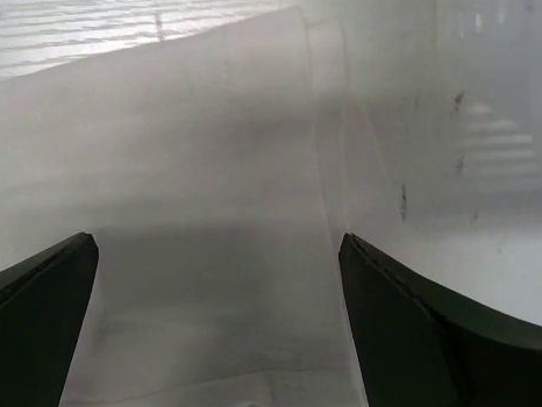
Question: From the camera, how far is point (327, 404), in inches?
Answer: 7.1 inches

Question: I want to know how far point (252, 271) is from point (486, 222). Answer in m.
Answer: 0.090 metres

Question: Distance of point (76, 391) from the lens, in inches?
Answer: 6.4 inches

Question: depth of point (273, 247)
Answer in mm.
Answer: 164 millimetres

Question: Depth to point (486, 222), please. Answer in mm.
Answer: 177 millimetres

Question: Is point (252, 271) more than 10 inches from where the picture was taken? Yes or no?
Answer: No

